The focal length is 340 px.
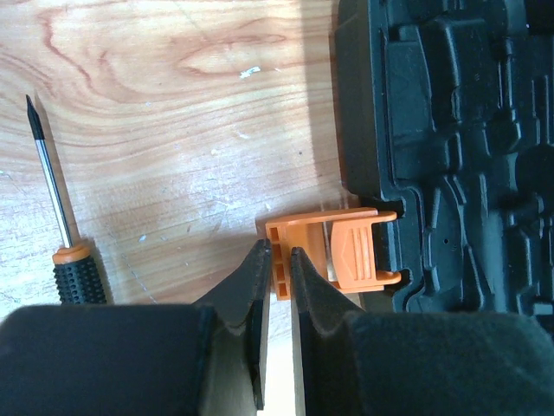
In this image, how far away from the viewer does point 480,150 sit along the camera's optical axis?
0.518 feet

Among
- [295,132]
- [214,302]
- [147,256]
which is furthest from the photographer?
[295,132]

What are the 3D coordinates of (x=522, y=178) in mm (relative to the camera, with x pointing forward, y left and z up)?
(169, -122, 16)

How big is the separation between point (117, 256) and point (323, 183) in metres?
0.09

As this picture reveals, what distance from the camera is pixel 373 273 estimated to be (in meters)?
0.14

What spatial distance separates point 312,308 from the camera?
0.261ft

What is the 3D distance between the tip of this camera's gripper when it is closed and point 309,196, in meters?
0.03

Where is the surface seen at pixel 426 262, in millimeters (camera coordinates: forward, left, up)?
(149, -64, -23)

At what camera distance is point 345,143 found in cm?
15.5

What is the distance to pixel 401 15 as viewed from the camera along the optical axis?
0.14 meters

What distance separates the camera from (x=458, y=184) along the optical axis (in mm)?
155

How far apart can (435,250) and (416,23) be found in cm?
9.8

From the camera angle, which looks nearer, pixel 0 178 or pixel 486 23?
pixel 0 178

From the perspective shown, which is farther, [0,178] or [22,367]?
[0,178]

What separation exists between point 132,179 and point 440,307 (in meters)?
0.14

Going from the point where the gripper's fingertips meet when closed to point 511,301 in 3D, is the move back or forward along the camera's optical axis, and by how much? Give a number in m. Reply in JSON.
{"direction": "forward", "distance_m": 0.019}

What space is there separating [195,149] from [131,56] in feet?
0.13

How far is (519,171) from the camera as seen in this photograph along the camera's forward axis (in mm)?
168

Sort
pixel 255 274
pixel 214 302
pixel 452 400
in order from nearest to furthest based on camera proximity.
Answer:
pixel 452 400
pixel 214 302
pixel 255 274

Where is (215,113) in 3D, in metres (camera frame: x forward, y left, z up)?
(0.137, 0.027, 0.040)

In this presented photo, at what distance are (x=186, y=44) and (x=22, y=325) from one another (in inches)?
4.83

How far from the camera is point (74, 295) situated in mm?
111

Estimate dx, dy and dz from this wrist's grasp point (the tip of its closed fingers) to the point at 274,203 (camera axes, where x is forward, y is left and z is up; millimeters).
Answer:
(2, 3, 22)

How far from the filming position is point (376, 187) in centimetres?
14.2

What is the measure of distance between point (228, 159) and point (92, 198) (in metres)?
0.05

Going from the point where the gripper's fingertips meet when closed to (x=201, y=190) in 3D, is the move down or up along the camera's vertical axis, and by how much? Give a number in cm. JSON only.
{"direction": "up", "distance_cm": 2.7}
